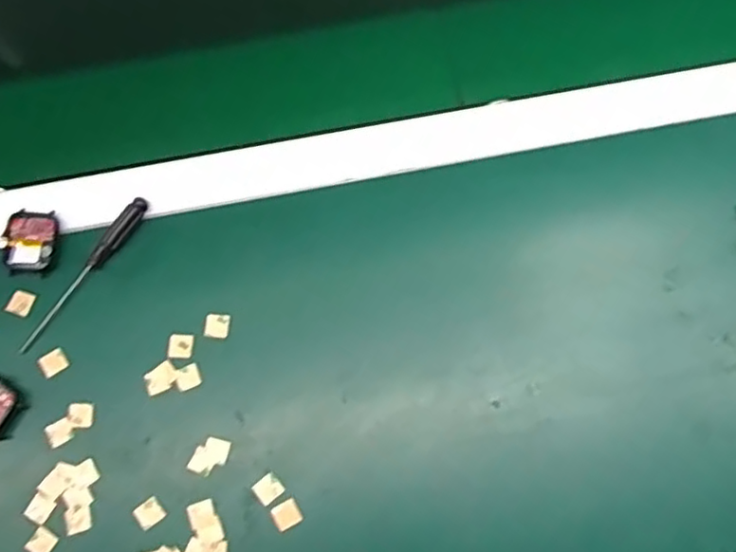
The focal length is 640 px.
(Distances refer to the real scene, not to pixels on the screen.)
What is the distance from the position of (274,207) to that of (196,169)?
0.068 meters

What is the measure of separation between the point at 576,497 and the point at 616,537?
35mm

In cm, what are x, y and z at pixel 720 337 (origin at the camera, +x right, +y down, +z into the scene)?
(24.1, 4.2, 43.6)

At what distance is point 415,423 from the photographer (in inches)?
16.82

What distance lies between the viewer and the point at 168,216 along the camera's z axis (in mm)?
465

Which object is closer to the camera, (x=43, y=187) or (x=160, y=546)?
(x=160, y=546)

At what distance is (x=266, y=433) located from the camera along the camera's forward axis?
0.425 m

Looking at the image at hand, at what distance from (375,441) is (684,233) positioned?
0.265 meters

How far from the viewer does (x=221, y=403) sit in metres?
0.431

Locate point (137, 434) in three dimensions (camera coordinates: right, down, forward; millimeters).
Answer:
(-156, 107, 427)

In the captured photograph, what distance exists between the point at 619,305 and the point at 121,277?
352 mm

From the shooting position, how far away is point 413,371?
1.430ft

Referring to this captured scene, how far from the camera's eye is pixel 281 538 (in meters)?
0.407

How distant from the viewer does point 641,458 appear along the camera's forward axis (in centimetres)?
41.9

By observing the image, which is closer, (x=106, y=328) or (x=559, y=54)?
(x=106, y=328)

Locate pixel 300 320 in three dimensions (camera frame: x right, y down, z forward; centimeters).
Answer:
(-4.8, 3.1, 44.6)

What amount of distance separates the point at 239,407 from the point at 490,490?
0.176 metres

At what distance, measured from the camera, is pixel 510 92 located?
497mm

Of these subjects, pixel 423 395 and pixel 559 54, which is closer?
pixel 423 395

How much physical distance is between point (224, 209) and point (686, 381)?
343mm

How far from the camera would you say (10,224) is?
0.455 metres
